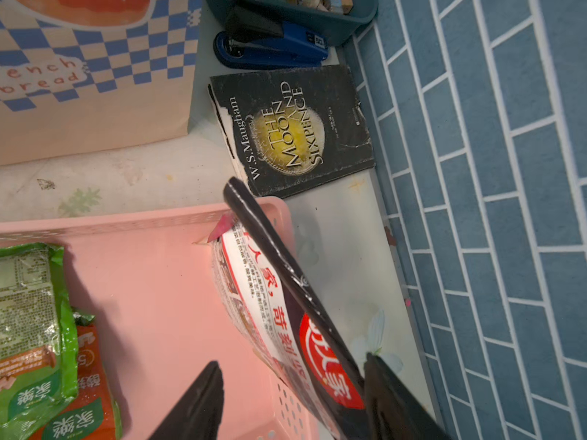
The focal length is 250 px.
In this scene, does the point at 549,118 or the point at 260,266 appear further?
the point at 549,118

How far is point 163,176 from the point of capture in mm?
280

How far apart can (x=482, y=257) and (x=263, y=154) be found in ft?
1.027

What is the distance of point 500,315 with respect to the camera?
12.72 inches

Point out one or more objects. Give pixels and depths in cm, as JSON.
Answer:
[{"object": "blue stapler", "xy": [272, 49], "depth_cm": 32.3}, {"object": "black book", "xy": [294, 129], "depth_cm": 34.8}, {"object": "black condiment packet", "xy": [275, 301], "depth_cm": 11.4}]

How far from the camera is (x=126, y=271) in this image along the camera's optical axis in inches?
10.01

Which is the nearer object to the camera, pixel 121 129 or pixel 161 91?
pixel 161 91

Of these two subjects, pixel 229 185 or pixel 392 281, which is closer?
pixel 229 185

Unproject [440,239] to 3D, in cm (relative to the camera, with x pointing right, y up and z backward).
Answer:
(21.9, -2.8, -37.4)

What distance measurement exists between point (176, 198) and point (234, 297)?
0.584 ft

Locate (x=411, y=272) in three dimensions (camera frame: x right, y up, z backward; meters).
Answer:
(0.200, -0.084, -0.423)

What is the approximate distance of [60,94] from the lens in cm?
16.2

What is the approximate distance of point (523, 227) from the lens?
0.948 ft

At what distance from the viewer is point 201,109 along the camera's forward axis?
311mm

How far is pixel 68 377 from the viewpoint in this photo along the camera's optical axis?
196mm

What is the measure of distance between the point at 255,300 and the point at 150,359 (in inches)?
8.17

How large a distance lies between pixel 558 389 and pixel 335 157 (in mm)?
371

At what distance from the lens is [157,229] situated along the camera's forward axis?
27.1 centimetres
